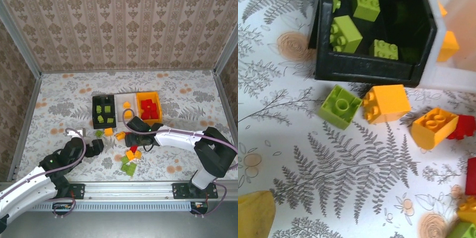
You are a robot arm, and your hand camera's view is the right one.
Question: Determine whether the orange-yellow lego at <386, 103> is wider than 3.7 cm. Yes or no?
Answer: Yes

